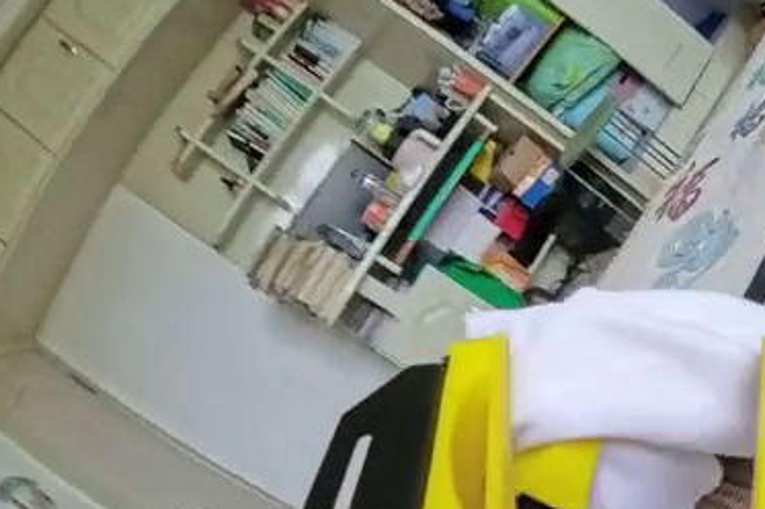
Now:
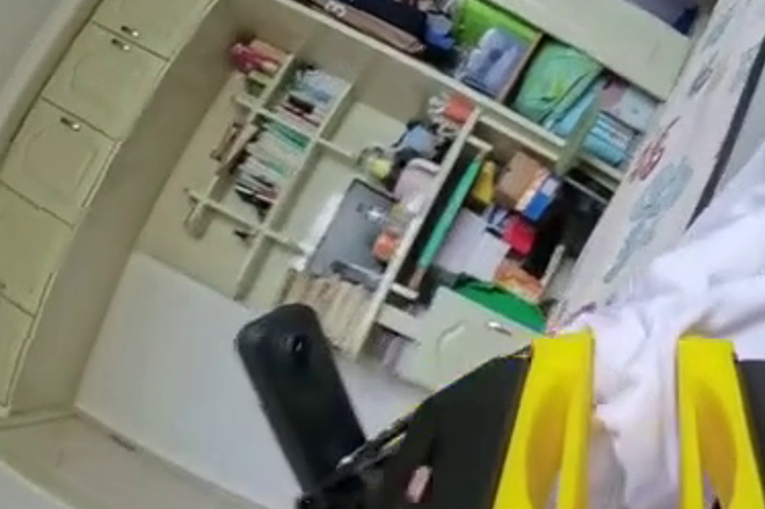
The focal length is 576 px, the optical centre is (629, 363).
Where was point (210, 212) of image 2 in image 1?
[199, 155]
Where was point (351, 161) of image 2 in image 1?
[351, 121]
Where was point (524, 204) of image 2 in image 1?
[521, 189]
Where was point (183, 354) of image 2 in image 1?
[155, 299]
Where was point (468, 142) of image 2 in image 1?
[474, 119]
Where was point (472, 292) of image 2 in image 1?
[457, 272]
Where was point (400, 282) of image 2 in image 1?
[387, 254]
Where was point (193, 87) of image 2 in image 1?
[199, 23]
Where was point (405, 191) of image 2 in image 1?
[403, 161]
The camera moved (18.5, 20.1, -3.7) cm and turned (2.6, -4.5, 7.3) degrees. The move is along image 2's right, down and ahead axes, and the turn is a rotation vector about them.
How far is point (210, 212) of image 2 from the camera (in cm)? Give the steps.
Same point in image 1: (199, 155)
Lens distortion: too large to triangulate
Estimated depth ≈ 347.9 cm
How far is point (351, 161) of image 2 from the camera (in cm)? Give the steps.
Same point in image 1: (351, 121)
Lens distortion: too large to triangulate
Estimated depth ≈ 374.3 cm
